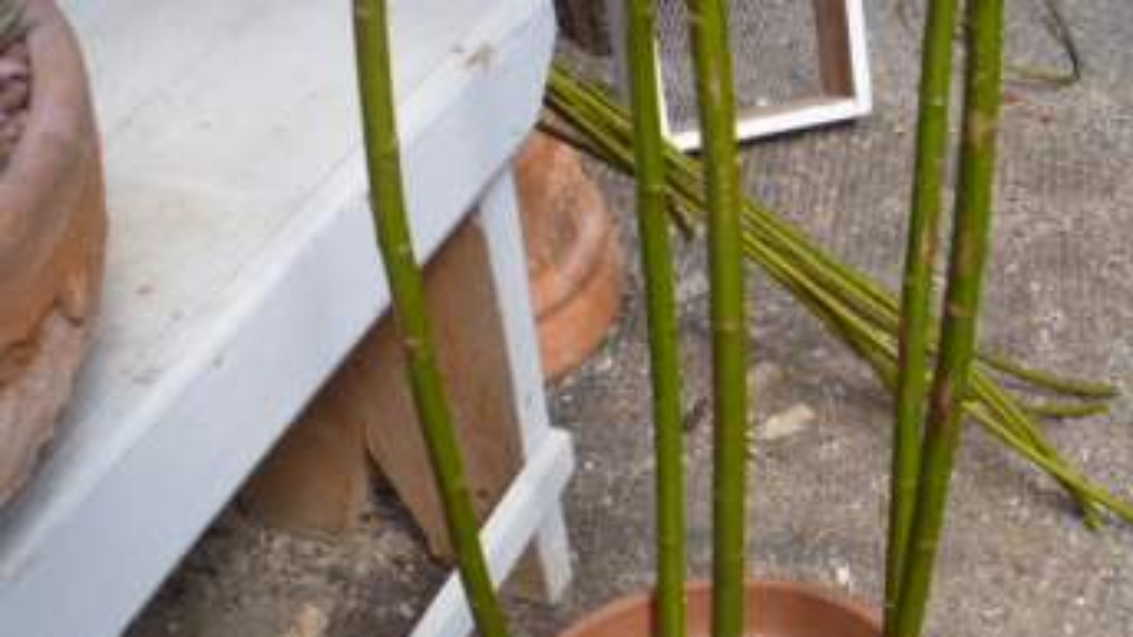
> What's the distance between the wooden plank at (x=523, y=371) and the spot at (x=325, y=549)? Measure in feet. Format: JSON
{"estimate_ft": 1.0}
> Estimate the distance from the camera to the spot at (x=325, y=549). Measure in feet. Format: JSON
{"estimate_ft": 5.8}
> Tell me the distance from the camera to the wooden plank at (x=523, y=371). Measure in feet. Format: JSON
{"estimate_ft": 5.0}
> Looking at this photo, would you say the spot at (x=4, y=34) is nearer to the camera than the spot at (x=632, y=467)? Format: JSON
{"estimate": true}
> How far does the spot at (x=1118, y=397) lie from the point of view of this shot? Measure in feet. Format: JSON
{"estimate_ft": 6.2}
